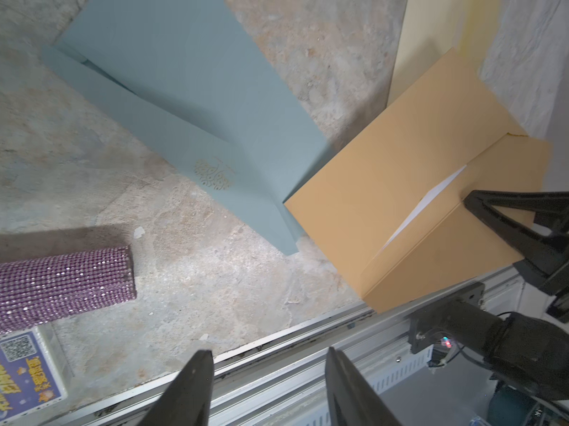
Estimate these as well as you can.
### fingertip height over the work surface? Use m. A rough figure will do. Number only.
0.13

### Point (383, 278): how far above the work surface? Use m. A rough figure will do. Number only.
0.06

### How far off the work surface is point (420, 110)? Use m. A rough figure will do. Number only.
0.03

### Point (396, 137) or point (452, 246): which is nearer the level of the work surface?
point (396, 137)

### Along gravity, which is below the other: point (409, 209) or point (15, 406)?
point (15, 406)

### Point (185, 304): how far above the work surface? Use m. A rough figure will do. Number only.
0.00

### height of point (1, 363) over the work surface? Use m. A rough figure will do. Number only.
0.02

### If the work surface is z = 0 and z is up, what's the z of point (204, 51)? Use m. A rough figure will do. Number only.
0.00

